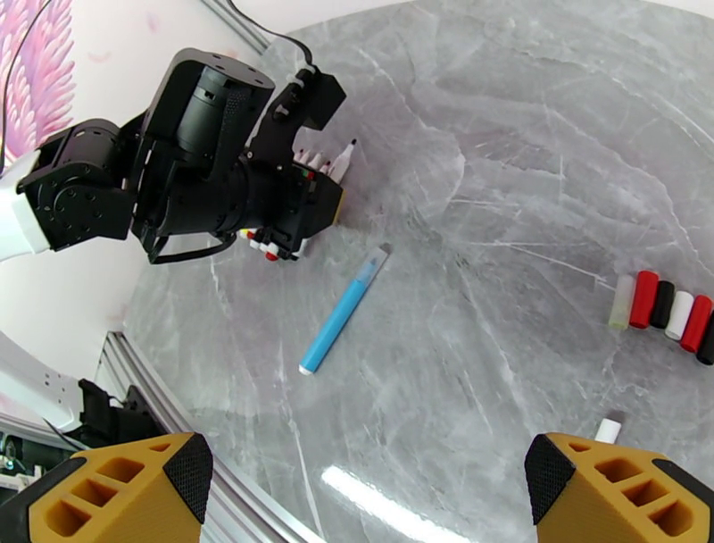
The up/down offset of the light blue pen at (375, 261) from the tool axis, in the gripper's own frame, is 2.5 inches down.
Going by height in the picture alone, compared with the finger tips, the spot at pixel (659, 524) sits lower.
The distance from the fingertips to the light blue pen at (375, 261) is 10.3 inches.
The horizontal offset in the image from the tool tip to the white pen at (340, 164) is 1.3 inches to the left.
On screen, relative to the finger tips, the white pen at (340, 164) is higher.
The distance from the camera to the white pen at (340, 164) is 16.6 inches.
